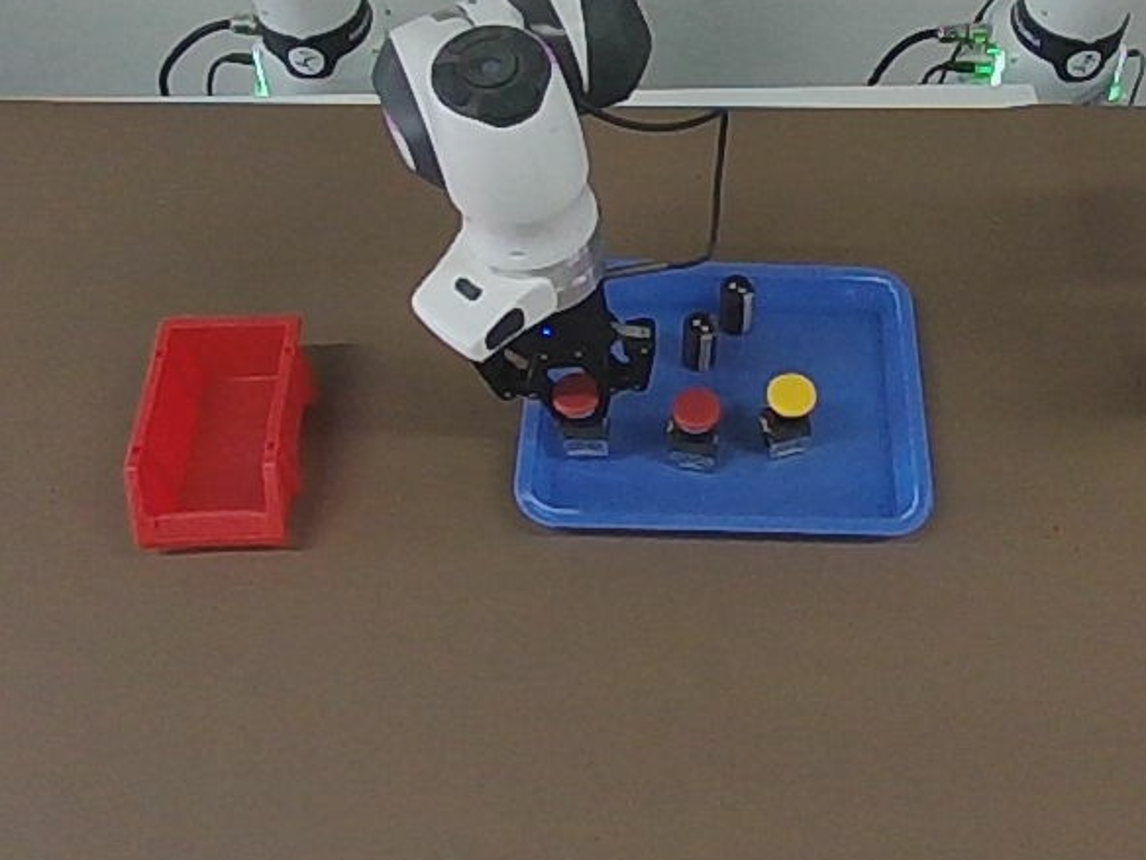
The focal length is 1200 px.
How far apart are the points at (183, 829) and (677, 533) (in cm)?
40.8
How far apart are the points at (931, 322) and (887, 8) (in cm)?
100.2
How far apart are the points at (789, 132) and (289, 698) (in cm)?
70.6
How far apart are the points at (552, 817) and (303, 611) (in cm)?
24.9
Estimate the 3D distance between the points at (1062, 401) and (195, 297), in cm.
77.7
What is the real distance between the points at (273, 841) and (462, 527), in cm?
26.0
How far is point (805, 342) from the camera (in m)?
1.07
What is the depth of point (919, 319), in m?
1.08
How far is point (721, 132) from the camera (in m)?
1.22
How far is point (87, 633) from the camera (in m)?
0.91
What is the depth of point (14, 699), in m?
0.88
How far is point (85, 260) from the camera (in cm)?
111.3
